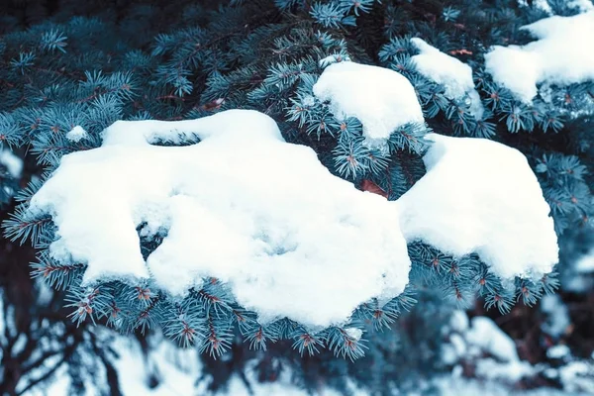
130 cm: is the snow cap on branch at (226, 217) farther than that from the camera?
no
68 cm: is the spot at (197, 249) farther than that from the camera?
yes
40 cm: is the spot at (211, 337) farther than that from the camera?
yes
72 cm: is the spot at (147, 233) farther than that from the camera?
yes
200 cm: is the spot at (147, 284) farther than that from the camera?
no
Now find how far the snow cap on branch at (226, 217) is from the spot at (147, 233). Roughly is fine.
Looks like 10 cm.
